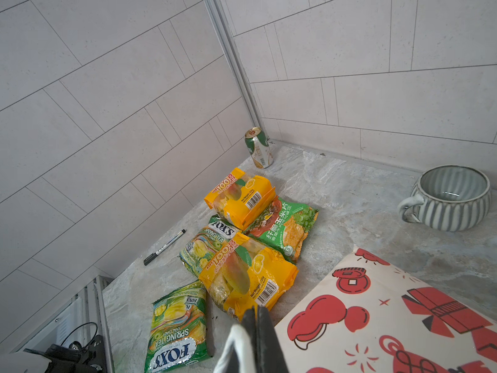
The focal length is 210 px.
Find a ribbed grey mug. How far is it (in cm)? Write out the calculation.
Pixel: (447, 204)
Opposite edges: (438, 229), (453, 165)
Span in pixels = sqrt((453 - 438)**2 + (229 - 165)**2) = 66 px
Real span ~ 11.0 cm
Distance from the camera = focal length * real span / span in pixels = 210 * 11.0 / 66 = 35.0 cm
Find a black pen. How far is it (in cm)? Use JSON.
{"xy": [153, 255], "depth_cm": 61.4}
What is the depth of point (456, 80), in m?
0.348
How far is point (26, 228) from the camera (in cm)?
52.9
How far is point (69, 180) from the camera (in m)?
0.551
